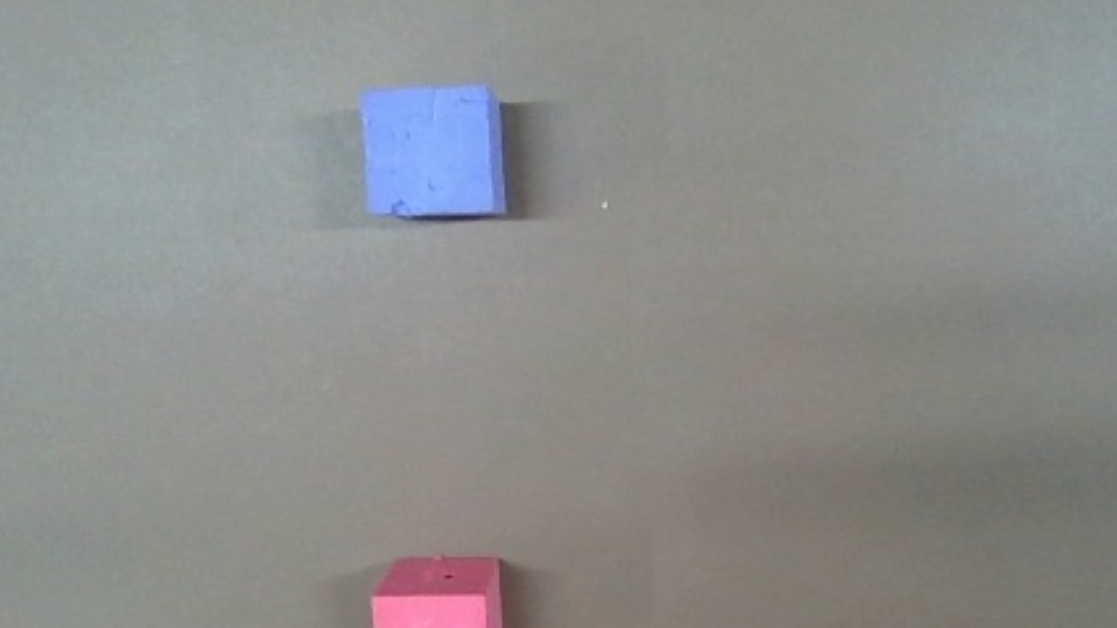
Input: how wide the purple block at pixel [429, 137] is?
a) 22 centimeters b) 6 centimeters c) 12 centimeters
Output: b)
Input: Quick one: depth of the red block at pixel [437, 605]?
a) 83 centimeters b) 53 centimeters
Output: b)
